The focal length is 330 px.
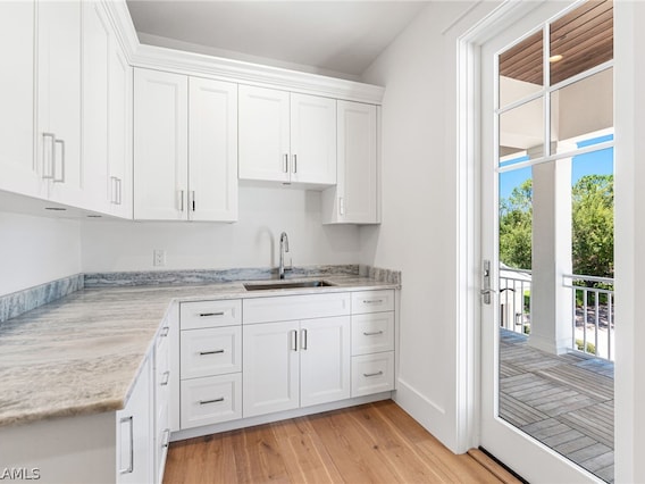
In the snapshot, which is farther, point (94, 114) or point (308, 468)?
point (308, 468)

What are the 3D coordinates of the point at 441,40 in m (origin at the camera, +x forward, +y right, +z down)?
(2.01, 0.73, -1.23)

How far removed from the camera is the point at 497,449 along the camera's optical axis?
5.89 feet

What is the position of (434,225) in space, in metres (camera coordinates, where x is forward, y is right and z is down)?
(2.07, 0.71, -0.10)

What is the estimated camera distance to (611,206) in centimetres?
131

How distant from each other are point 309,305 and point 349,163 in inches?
46.7

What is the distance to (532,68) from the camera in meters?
1.63

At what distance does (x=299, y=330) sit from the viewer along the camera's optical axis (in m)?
2.22

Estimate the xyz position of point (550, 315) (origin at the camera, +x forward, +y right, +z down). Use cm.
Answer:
(160, 111, 36)

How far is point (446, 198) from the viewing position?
195 cm

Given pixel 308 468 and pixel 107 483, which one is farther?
pixel 308 468

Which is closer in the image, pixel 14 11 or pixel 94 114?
pixel 14 11

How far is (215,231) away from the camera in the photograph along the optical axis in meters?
2.65

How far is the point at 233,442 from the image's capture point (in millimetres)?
2002

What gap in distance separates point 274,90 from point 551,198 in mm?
1919

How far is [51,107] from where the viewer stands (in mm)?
1043

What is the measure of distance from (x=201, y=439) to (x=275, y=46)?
2864mm

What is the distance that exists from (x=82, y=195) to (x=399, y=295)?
2.01m

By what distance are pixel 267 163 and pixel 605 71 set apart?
1.91 metres

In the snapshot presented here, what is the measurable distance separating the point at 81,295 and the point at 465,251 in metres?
2.31

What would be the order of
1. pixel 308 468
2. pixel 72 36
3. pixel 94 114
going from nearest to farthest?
pixel 72 36 < pixel 94 114 < pixel 308 468

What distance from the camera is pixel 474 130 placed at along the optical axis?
1907 mm

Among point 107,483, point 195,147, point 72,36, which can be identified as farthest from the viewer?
point 195,147
